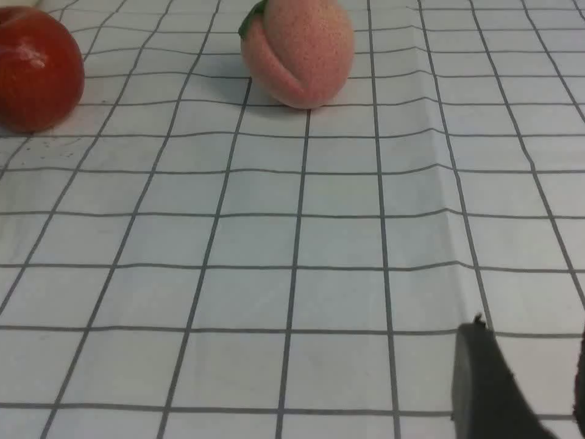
Of the two, pixel column 86, row 63 and pixel column 105, row 405, the one nearest the camera is pixel column 105, row 405.
The z-distance from the camera to pixel column 55, row 329 is 27 cm.
The z-distance from the camera to pixel column 279, row 263 is 29 cm.
The distance between the lens and pixel column 33, row 268 is 30 cm.
Of pixel column 180, row 292 and pixel column 25, row 40, the one nearer the lens is pixel column 180, row 292.
